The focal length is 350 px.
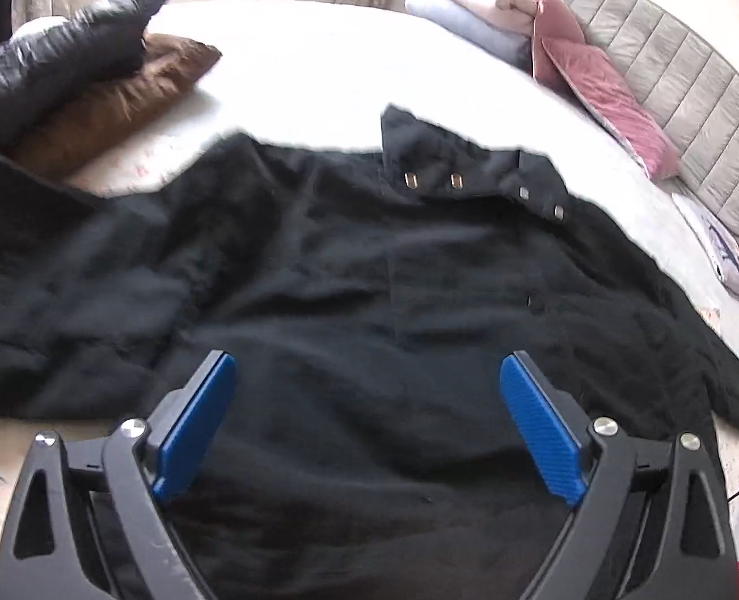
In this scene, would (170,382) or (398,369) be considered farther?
(398,369)

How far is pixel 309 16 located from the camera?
0.65 meters

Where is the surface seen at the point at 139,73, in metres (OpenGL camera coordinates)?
(-0.264, 0.252, -0.269)

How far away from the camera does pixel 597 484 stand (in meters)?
0.05

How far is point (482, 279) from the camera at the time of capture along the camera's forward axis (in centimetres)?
26.4

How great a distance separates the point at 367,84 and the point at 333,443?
49.6cm

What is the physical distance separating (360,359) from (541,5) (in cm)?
131.7

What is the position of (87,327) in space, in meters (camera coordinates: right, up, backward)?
(-0.161, -0.019, -0.152)

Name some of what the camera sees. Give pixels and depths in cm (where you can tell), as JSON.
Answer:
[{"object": "bed", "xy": [324, 52], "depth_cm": 50.7}, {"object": "large black fabric coat", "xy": [353, 302], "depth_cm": 22.5}, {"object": "brown furry cushion", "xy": [114, 98], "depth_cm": 23.9}, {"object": "shiny black puffer jacket", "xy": [46, 58]}, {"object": "grey quilted headboard", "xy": [687, 81]}, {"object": "pink velvet pillow", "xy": [596, 81], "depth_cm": 82.4}]

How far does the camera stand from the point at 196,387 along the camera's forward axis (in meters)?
0.09

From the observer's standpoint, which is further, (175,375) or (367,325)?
(367,325)

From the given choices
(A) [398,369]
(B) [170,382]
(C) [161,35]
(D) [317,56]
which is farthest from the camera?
(D) [317,56]

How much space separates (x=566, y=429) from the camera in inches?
2.86

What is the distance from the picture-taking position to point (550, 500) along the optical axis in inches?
7.34

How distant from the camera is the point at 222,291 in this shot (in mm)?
191

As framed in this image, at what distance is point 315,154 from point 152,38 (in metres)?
0.31

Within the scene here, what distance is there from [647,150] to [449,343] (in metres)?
1.09

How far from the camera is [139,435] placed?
6.6cm
